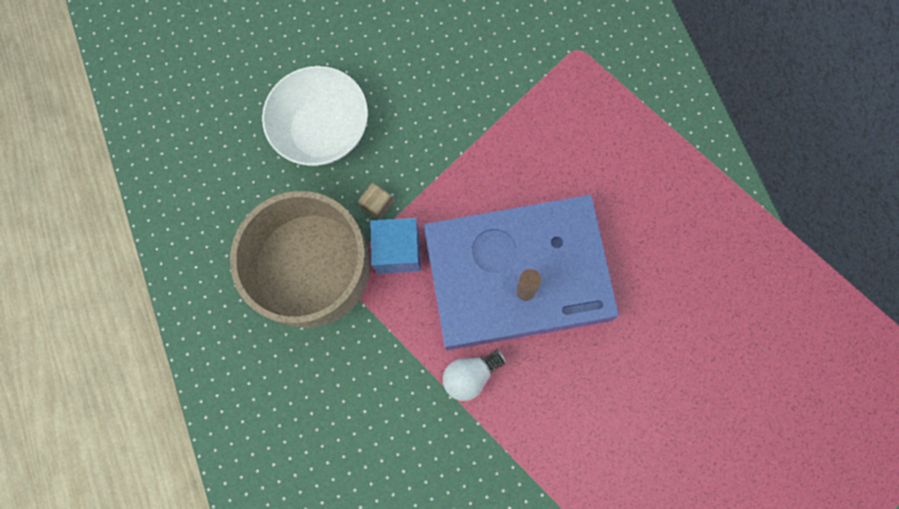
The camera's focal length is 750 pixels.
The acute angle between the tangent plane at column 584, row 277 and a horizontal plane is 0°.
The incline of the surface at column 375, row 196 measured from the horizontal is 0°.
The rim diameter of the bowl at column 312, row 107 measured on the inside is 90 millimeters.
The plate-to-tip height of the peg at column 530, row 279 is 51 millimeters.
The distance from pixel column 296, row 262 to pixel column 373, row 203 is 88 millimeters.
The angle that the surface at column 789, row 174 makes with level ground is 90°.
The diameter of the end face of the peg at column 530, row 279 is 17 millimeters.
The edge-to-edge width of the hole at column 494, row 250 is 38 millimeters.
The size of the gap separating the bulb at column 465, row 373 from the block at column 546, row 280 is 6 millimeters.
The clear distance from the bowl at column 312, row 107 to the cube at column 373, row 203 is 33 millimeters.
